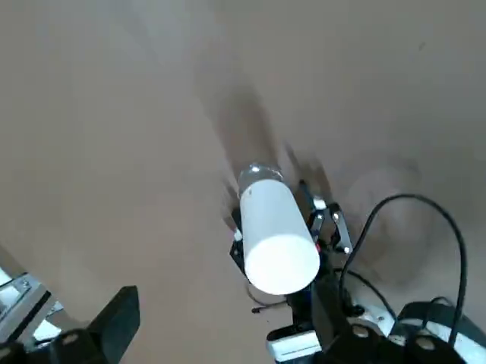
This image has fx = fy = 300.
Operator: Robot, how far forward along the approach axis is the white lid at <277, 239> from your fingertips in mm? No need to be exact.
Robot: 67mm.
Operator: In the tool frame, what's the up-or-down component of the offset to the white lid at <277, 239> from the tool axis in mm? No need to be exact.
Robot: 5mm up.
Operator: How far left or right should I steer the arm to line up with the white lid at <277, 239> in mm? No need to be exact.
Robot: 34mm right.
